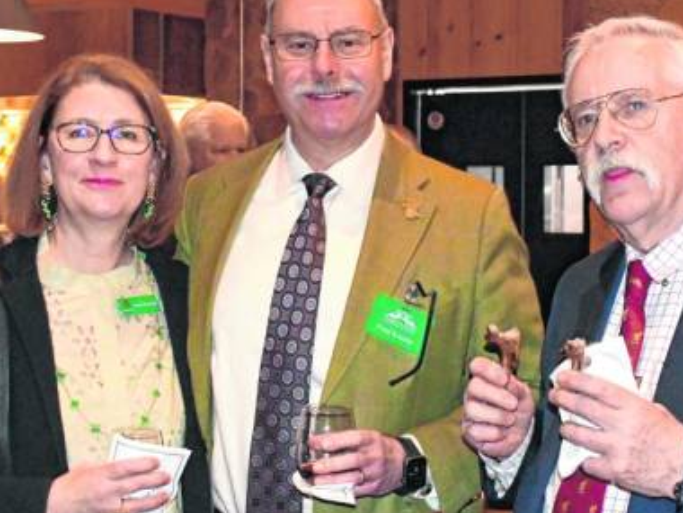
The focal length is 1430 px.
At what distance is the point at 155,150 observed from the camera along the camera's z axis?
113 inches

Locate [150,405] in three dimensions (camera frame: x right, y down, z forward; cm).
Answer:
(-37, 29, 276)

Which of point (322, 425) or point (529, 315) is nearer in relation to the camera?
point (322, 425)

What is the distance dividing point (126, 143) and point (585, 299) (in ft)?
3.07

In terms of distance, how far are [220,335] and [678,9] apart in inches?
201

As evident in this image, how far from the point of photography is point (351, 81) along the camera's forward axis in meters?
2.97

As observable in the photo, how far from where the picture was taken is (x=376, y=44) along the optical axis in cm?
304

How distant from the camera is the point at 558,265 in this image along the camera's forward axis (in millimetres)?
8972

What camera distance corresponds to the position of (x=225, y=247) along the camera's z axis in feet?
9.96

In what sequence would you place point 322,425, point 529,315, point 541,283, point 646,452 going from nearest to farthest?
point 646,452 → point 322,425 → point 529,315 → point 541,283

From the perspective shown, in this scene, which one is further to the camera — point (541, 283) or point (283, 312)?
point (541, 283)

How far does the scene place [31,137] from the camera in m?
2.81

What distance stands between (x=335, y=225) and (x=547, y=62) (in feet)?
20.5

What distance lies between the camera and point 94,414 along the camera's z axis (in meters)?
2.70

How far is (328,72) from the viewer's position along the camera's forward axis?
9.68ft

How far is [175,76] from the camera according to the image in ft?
32.2

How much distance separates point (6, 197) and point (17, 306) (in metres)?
0.28

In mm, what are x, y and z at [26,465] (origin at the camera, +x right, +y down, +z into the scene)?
(-576, 381, 2636)

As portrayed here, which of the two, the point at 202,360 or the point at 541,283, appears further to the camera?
the point at 541,283

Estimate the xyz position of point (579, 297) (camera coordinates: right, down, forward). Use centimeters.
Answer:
(43, 8, 257)

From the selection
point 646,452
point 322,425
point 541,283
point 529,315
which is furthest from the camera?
point 541,283

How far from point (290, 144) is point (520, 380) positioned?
0.79 metres

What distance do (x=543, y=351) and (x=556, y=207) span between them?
6504 millimetres
